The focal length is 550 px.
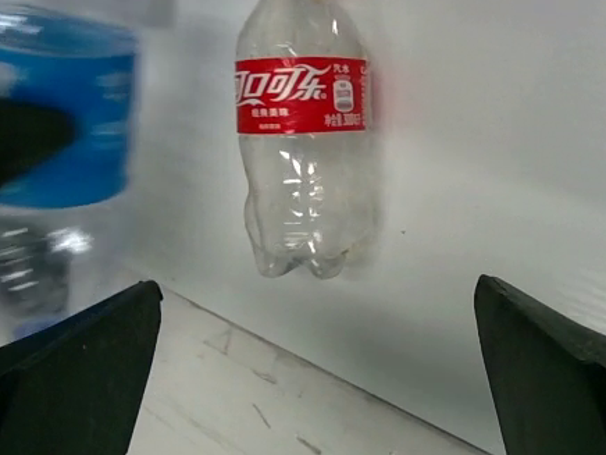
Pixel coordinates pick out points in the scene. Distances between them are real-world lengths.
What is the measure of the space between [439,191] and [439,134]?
0.027 metres

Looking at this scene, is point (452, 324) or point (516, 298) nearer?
point (516, 298)

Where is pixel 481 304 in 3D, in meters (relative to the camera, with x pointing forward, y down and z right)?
(0.144, 0.020, 0.047)

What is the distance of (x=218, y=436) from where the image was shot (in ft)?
1.244

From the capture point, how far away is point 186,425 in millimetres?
397

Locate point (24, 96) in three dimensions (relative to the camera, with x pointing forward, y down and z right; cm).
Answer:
(20.7, -4.8, -10.3)

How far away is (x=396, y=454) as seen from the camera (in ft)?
0.982

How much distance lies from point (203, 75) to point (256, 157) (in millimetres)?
110

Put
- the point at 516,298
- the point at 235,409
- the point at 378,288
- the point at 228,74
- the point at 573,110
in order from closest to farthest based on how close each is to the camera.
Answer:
the point at 516,298
the point at 573,110
the point at 378,288
the point at 228,74
the point at 235,409

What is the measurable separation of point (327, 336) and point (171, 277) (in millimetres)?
123

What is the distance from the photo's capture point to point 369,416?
0.305 metres

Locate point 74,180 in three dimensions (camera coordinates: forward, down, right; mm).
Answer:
(224, -19, -91)

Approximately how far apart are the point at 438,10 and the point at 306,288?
0.162m

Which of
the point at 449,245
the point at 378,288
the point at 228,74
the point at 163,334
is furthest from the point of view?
the point at 163,334

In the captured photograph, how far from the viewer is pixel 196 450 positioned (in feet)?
1.302

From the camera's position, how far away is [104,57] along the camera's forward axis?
0.217 m

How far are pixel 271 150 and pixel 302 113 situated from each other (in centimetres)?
2.1

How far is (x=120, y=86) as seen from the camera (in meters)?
0.226

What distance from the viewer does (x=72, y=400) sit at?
10.4 cm

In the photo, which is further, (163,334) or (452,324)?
(163,334)

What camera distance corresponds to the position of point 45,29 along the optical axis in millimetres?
207

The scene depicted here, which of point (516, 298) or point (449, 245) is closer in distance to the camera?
point (516, 298)

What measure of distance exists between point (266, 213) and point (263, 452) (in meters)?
0.186
